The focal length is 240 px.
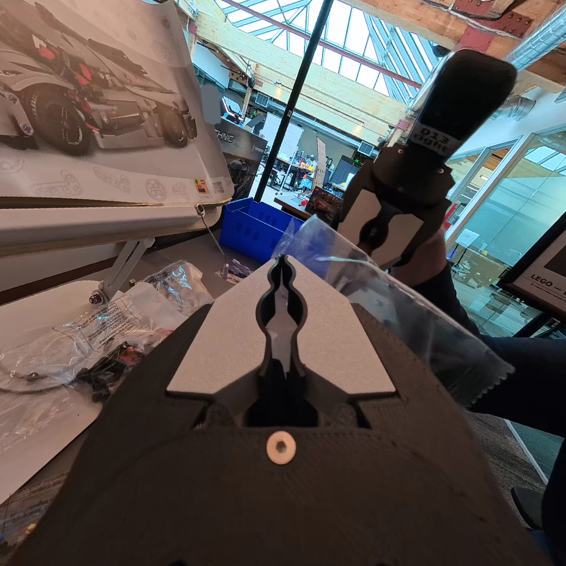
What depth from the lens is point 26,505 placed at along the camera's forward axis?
0.155m

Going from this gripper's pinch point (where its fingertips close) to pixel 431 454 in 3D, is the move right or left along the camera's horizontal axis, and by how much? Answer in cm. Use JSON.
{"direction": "right", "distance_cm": 3.2}

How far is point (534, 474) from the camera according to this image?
146.1 centimetres

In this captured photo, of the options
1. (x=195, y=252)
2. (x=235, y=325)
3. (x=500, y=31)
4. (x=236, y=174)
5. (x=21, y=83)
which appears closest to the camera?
(x=235, y=325)

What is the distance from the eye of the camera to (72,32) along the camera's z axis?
162 mm

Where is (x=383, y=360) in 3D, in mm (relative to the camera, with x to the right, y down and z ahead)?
(30, 24, 72)

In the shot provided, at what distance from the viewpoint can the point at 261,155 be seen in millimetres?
695

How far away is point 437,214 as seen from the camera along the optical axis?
215mm

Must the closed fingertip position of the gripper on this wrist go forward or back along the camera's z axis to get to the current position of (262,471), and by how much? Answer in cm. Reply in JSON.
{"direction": "back", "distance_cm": 10.6}

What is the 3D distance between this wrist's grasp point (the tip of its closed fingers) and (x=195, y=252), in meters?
0.418

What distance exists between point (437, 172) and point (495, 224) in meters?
4.311

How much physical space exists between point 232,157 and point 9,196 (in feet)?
1.677

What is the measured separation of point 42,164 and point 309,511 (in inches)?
7.55

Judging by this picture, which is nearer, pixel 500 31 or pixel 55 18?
pixel 55 18

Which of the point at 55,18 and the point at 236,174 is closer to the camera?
the point at 55,18

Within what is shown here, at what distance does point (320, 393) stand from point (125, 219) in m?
0.168

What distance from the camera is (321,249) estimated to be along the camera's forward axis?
15.6 cm

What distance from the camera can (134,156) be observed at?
188mm

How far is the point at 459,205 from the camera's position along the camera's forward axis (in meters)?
4.358

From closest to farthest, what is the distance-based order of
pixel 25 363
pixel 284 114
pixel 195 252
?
pixel 25 363
pixel 195 252
pixel 284 114

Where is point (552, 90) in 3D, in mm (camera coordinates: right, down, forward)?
(3338, -2383, 2937)

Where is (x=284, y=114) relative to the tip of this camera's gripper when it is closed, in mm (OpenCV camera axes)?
(11, -989, 1262)

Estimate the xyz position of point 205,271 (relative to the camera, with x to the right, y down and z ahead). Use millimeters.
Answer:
(-156, -23, 477)

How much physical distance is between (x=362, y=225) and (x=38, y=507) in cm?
31.2

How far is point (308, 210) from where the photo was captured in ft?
5.992

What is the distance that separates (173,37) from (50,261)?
32.2 centimetres

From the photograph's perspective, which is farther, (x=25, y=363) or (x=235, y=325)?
(x=25, y=363)
